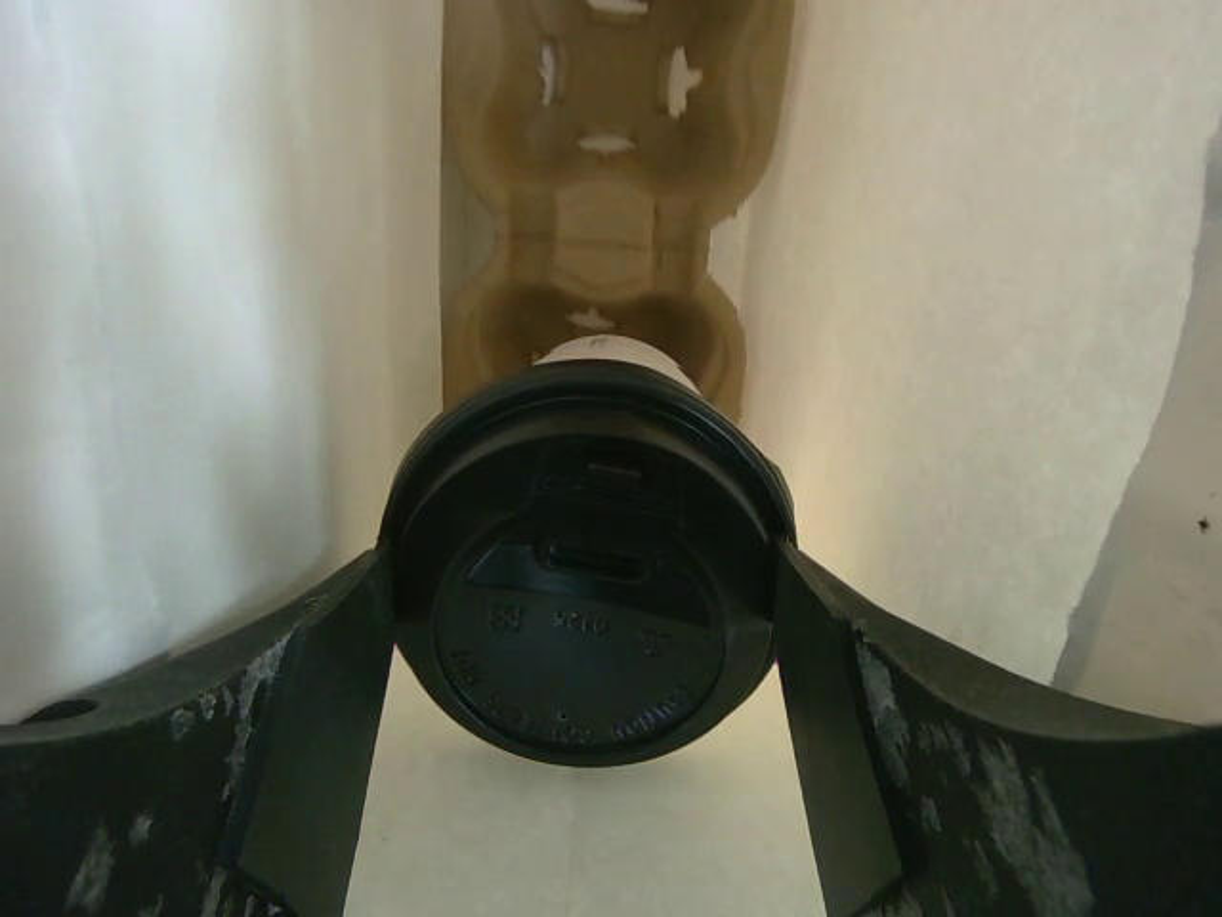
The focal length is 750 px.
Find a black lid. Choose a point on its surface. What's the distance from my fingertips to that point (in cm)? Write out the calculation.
Where the fingertips would meet: pixel (585, 561), depth ~ 14.9 cm
Black lid: pixel (583, 524), depth ~ 14.2 cm
Forward = object depth - fingertip depth = 14.2 - 14.9 = -0.7 cm
Right of the fingertips ~ 0.0 cm
Down from the fingertips ~ -0.8 cm
Straight-line distance = sqrt(forward**2 + right**2 + down**2) = sqrt((-0.7)**2 + 0.0**2 + (-0.8)**2) = 1.1 cm
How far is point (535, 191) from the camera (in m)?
0.253
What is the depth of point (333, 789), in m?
0.108
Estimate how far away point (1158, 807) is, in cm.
4.7
